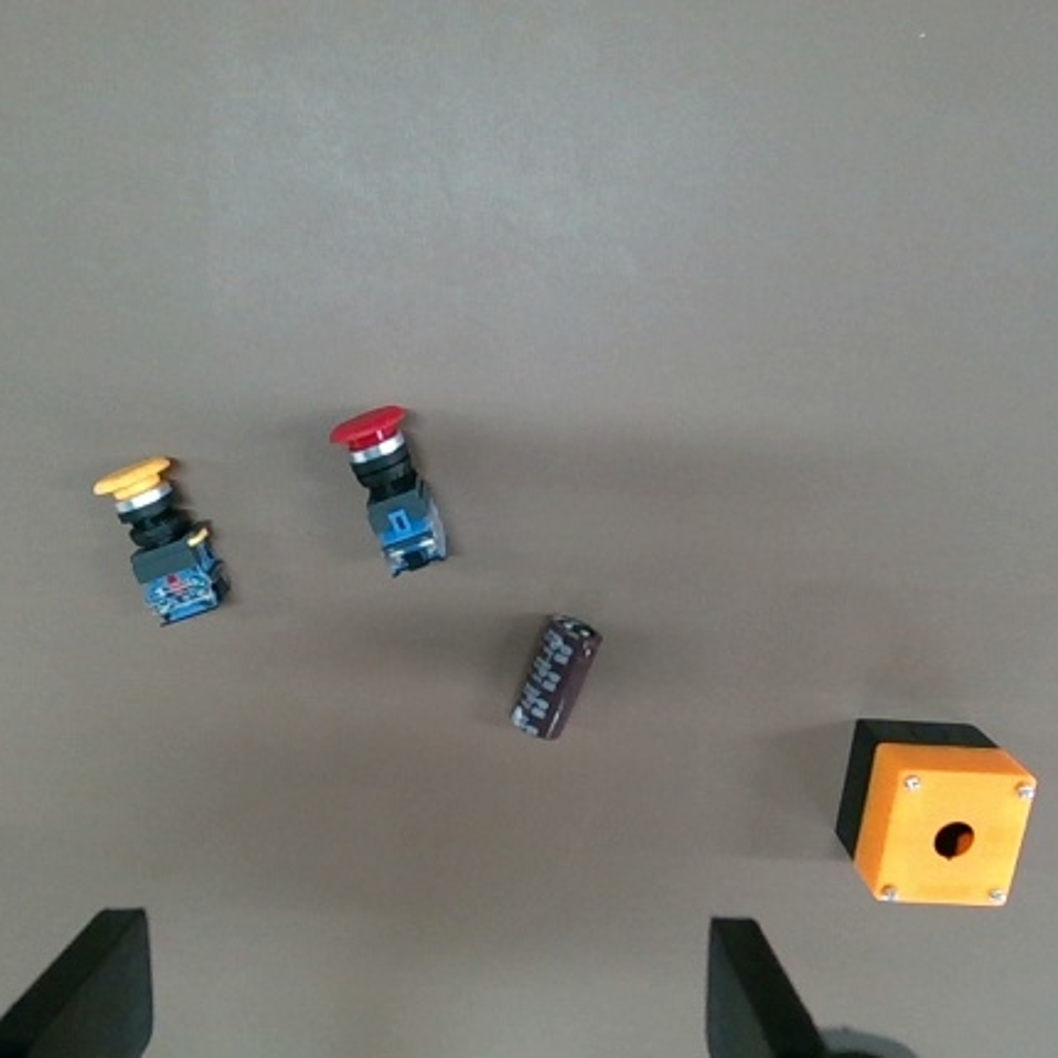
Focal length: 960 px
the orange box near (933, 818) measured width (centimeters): 10
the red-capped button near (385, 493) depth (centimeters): 47
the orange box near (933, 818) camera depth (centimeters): 49
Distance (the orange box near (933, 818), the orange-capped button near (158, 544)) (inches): 16
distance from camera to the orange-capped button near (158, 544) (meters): 0.48
